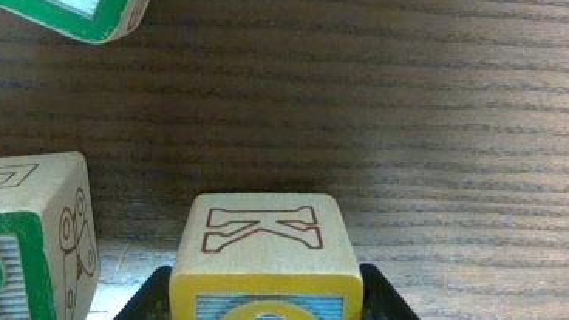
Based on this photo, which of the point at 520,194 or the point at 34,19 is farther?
the point at 520,194

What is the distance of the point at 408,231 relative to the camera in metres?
0.12

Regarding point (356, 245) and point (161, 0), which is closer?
point (161, 0)

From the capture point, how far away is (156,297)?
8.1cm

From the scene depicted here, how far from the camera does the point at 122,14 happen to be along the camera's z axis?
6.5cm

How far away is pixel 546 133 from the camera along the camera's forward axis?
0.379ft

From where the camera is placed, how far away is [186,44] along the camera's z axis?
96 mm

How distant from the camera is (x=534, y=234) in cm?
12.3

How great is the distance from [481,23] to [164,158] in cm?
7.1

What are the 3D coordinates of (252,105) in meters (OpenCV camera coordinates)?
(-0.007, -0.011, 0.102)

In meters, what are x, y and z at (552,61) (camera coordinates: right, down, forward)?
(0.058, -0.022, 0.110)

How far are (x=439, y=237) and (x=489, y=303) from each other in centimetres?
2.3

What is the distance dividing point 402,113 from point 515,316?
61mm

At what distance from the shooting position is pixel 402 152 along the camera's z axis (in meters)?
0.11

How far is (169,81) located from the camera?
0.10 meters

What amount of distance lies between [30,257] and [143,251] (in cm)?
3.4

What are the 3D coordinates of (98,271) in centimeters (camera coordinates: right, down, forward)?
(-3.9, 2.3, 10.4)

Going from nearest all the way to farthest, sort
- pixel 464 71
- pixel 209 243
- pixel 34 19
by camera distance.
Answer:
1. pixel 34 19
2. pixel 209 243
3. pixel 464 71

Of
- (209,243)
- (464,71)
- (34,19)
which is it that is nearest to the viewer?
(34,19)

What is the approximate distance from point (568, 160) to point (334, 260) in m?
0.07

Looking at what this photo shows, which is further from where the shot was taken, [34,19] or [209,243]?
[209,243]

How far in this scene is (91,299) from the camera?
99 millimetres

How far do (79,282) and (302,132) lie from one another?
52 millimetres
